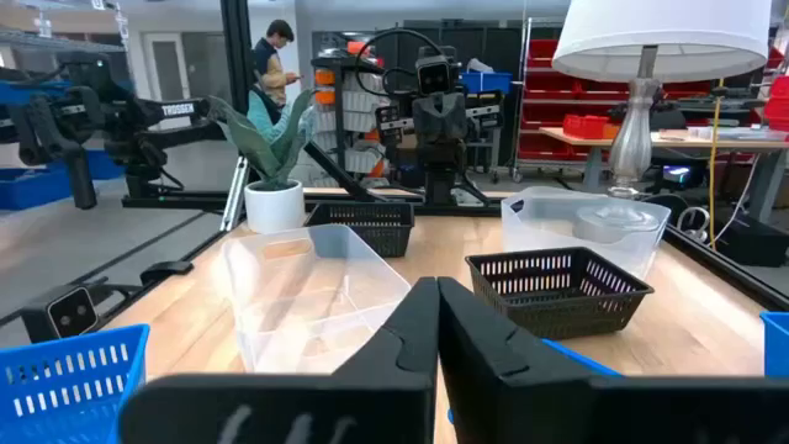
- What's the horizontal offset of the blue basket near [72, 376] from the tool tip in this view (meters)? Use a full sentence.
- Compared with the fingertips, the blue basket near [72, 376] sits off to the side by 0.257 meters to the left.
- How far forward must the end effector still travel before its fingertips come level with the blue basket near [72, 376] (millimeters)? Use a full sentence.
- Along the gripper's pointing direction, the blue basket near [72, 376] lies ahead of the fingertips by 144 millimeters.
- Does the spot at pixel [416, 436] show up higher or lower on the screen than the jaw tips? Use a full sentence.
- In the photo, the spot at pixel [416, 436] appears lower than the jaw tips.
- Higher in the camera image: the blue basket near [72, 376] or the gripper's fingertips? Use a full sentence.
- The gripper's fingertips are higher in the camera image.
